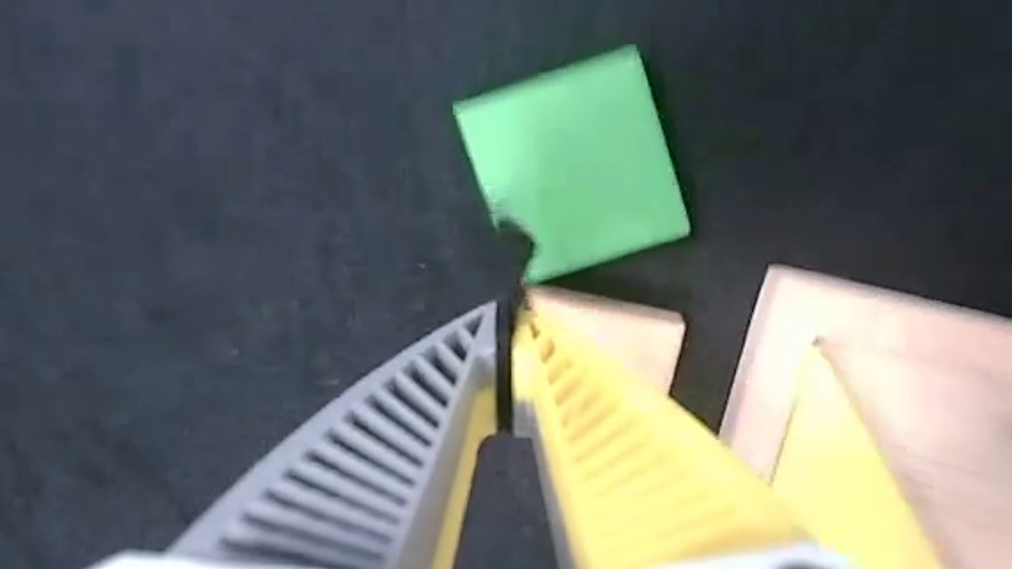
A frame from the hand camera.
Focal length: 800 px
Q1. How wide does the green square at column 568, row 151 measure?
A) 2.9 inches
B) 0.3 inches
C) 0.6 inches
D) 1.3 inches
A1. D

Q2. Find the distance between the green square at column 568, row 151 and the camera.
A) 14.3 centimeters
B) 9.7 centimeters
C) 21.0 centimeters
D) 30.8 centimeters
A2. A

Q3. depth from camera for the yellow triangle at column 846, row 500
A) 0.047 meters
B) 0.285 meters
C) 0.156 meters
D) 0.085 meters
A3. C

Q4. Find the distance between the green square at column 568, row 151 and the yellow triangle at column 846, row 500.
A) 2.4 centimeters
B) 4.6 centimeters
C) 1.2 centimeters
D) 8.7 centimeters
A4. D

